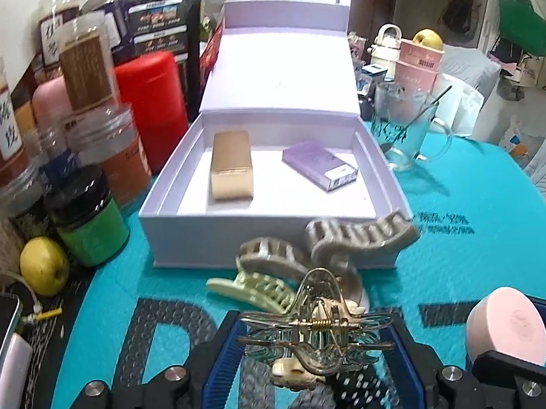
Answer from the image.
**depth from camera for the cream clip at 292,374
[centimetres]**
approximately 9.2 centimeters

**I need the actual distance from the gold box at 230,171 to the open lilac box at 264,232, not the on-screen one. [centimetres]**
approximately 10.0 centimeters

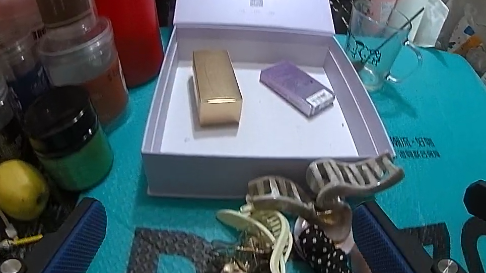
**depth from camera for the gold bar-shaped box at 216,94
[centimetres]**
approximately 31.9 centimeters

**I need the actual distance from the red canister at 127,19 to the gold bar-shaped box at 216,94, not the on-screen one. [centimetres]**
approximately 13.5 centimeters

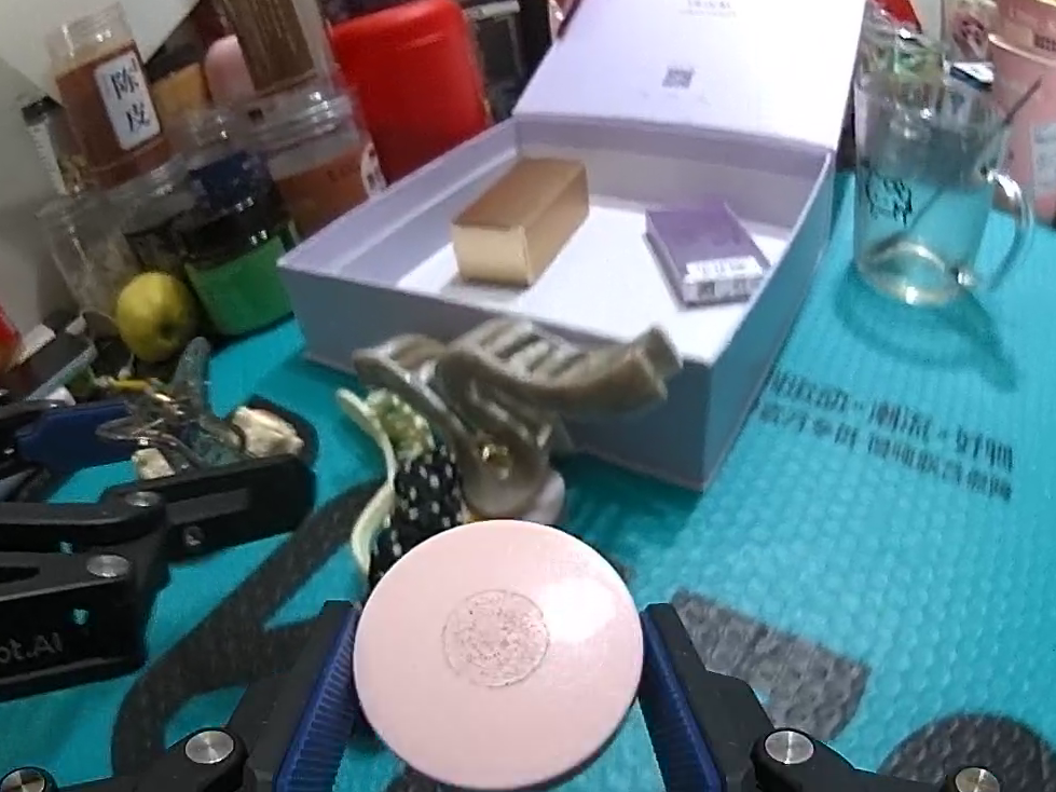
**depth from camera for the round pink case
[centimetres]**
approximately 10.2 centimeters

